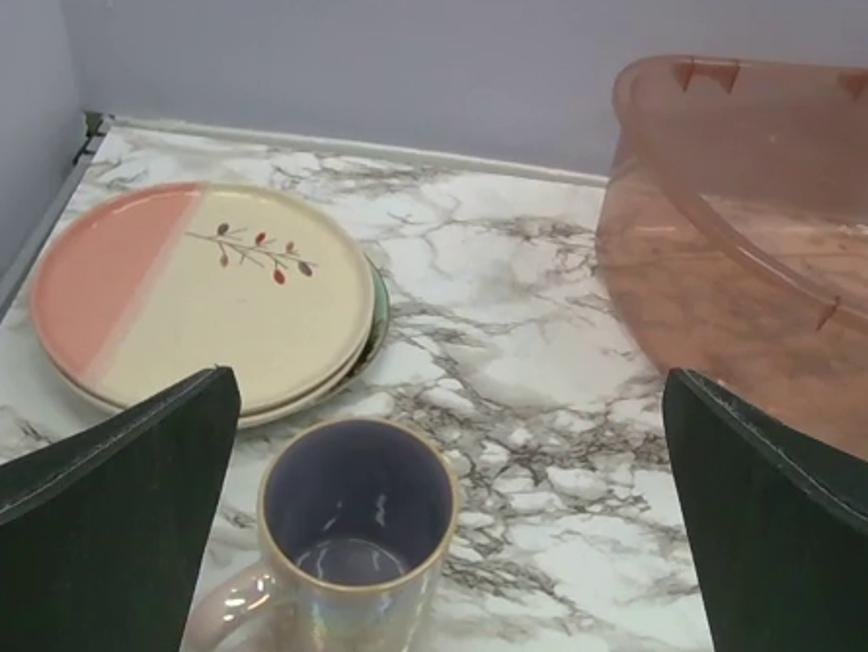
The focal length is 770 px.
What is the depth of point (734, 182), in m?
0.74
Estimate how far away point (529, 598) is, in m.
0.43
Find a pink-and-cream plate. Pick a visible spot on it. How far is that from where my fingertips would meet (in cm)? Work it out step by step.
Where the fingertips would meet: at (448, 391), depth ~ 14.9 cm
Pink-and-cream plate: at (174, 280), depth ~ 50.2 cm
Forward = object depth - fingertip depth = 50.2 - 14.9 = 35.3 cm
Right of the fingertips ~ -19.6 cm
Down from the fingertips ~ -2.8 cm
Total distance = sqrt(forward**2 + right**2 + down**2) = sqrt(35.3**2 + (-19.6)**2 + (-2.8)**2) = 40.5 cm
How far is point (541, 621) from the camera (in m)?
0.42
